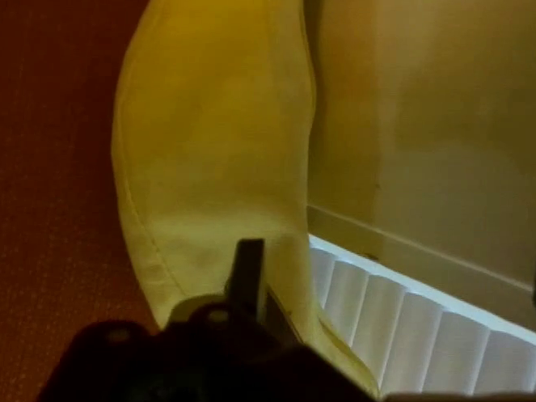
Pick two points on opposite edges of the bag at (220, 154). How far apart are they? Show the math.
Real size ~ 6.6 cm
Edges: (113, 168), (309, 143)
Apparent size = sqrt((309 - 113)**2 + (168 - 143)**2) = 198 px
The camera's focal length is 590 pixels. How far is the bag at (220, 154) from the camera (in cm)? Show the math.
Depth = focal length * real size / apparent size = 590 * 6.6 / 198 = 19.7 cm
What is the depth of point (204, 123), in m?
0.195
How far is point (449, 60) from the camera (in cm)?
19.3
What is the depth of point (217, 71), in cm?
19.3
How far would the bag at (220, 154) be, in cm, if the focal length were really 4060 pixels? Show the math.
Depth = focal length * real size / apparent size = 4060 * 6.6 / 198 = 135.3 cm
